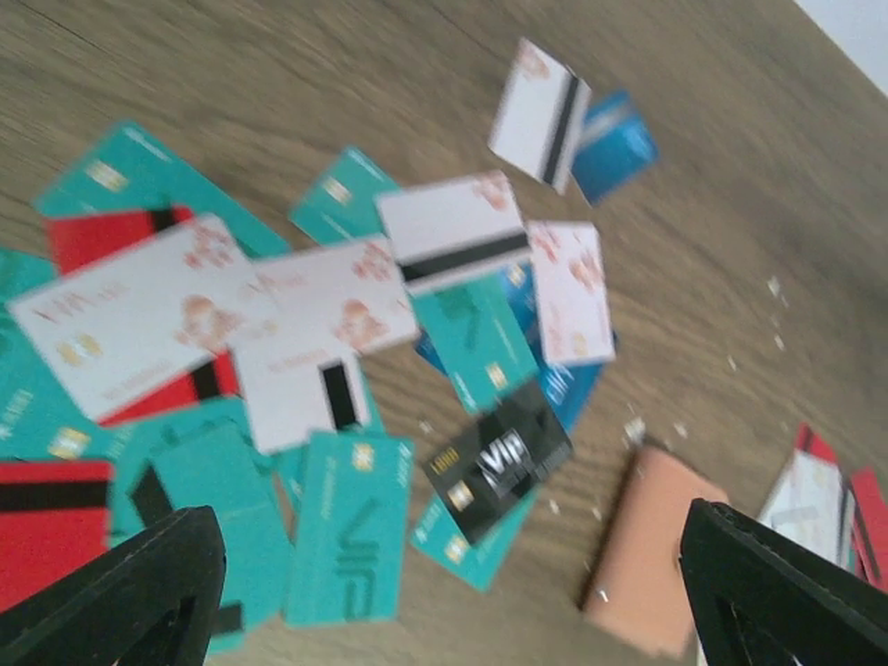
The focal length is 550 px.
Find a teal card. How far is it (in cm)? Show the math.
Location: (355, 496)
Endpoints: (339, 623), (359, 434)
Span in pixels = √((359 - 339)² + (623 - 434)²) = 190 px
Real span ≈ 8.6 cm
Distance from the camera = focal length · real span / span in pixels = 550 · 8.6 / 190 = 24.9 cm
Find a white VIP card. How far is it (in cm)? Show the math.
Location: (569, 269)
Endpoints: (562, 222), (580, 364)
Span in pixels = √((580 - 562)² + (364 - 222)²) = 143 px
Real span ≈ 8.8 cm
Distance from the camera = focal length · real span / span in pixels = 550 · 8.8 / 143 = 33.8 cm
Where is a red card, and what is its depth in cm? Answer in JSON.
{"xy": [81, 242], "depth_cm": 21.8}
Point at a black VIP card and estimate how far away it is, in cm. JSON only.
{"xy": [516, 444], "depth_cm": 30.3}
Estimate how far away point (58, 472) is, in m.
0.205
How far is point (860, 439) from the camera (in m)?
0.468
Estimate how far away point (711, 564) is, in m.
0.084
